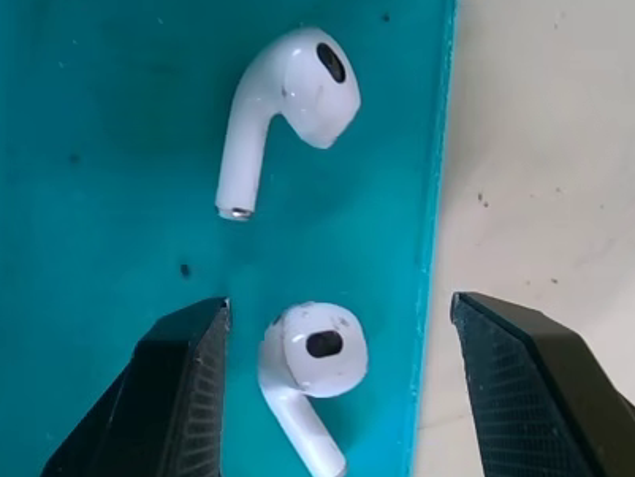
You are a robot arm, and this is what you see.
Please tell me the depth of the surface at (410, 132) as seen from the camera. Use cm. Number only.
12.4
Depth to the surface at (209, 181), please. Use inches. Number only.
4.6
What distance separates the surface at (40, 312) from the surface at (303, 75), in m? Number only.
0.062
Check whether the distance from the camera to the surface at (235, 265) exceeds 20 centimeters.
No.
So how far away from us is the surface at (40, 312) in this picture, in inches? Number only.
4.3
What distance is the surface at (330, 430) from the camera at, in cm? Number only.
12.1
